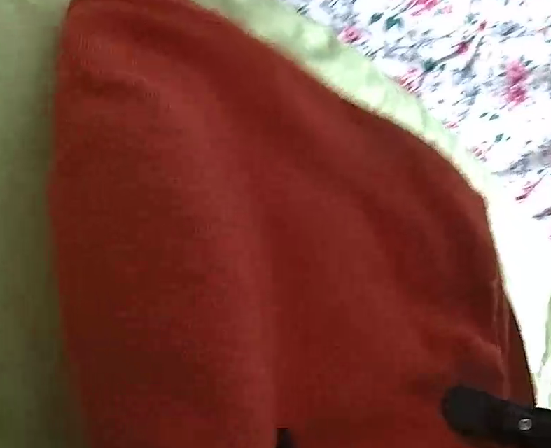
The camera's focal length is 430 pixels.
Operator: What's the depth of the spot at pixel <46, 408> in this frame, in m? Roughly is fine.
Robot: Maybe 0.09 m.
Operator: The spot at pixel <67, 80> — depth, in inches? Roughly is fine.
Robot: Its depth is about 5 in.
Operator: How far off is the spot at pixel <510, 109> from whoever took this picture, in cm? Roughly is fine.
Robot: That's 40 cm.
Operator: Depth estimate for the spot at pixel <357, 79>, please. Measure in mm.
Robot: The camera is 294 mm from the spot at pixel <357, 79>.
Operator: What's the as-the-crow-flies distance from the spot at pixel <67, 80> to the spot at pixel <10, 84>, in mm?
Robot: The distance is about 31 mm.
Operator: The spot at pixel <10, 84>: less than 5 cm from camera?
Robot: no
